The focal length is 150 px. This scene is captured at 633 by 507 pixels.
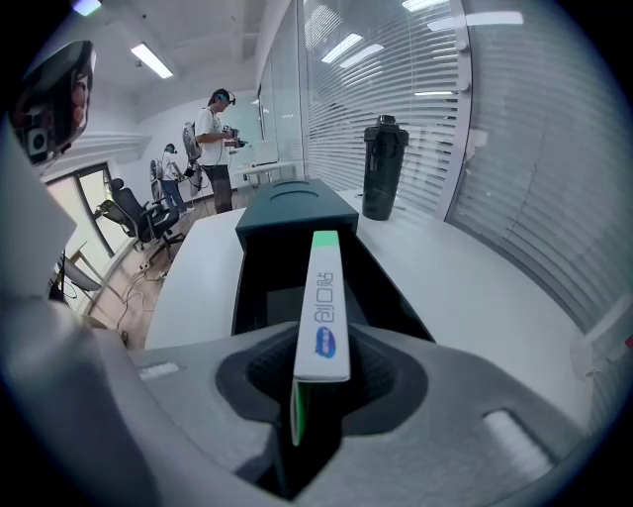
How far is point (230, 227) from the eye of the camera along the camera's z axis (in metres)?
0.325

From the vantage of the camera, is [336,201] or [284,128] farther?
[284,128]

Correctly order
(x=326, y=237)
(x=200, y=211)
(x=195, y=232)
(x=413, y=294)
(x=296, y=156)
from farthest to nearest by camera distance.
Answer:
(x=200, y=211) > (x=296, y=156) > (x=195, y=232) > (x=413, y=294) > (x=326, y=237)

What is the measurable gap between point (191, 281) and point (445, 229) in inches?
20.25

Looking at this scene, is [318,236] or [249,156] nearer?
[318,236]

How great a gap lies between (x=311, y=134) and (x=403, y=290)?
114.2cm

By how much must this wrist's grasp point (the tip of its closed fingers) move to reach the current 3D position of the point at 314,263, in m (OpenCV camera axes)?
(0.005, -0.041, 0.005)

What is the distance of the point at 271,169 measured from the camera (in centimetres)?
144.4

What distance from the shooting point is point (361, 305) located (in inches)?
6.39

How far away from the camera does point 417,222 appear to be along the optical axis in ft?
1.019

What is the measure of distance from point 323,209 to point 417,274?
0.527 feet

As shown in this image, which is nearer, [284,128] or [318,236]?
[318,236]

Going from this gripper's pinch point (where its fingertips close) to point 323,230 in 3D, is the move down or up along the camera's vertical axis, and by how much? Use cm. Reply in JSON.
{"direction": "up", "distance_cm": 7.5}

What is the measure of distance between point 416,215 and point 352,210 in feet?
0.897

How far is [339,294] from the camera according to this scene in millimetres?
96

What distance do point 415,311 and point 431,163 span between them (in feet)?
1.273

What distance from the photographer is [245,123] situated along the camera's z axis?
2765mm

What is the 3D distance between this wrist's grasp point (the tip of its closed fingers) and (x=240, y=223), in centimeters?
13.6

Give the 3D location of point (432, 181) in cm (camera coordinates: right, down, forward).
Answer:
(31.4, -18.0, 32.2)

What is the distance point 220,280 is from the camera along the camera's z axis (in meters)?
0.193

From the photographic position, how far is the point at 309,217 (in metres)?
0.171

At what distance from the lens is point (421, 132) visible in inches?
11.38

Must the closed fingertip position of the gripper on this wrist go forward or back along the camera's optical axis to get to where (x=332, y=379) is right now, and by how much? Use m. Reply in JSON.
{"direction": "back", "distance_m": 0.048}

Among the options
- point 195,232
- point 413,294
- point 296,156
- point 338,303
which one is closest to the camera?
point 338,303

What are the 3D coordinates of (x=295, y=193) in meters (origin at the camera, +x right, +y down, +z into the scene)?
(-0.039, -0.100, 0.263)

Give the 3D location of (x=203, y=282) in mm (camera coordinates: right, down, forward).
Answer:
(-169, 52, 189)

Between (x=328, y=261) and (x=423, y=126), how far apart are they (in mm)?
463
